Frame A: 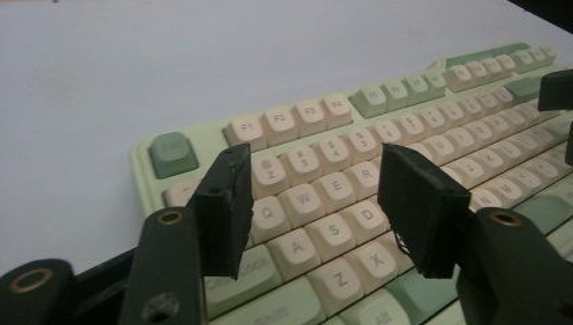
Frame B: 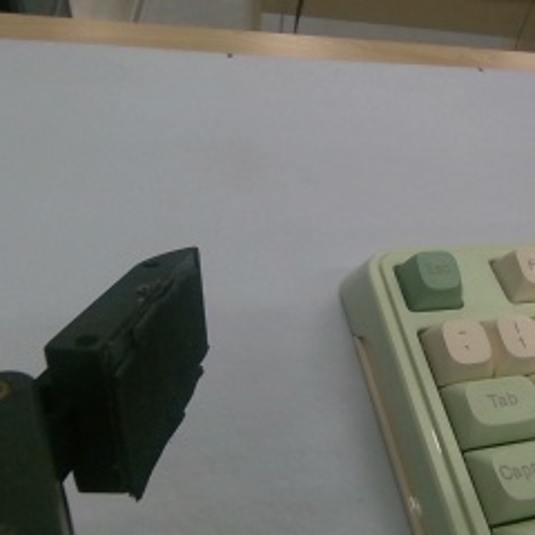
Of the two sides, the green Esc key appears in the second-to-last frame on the left.
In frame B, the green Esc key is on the right.
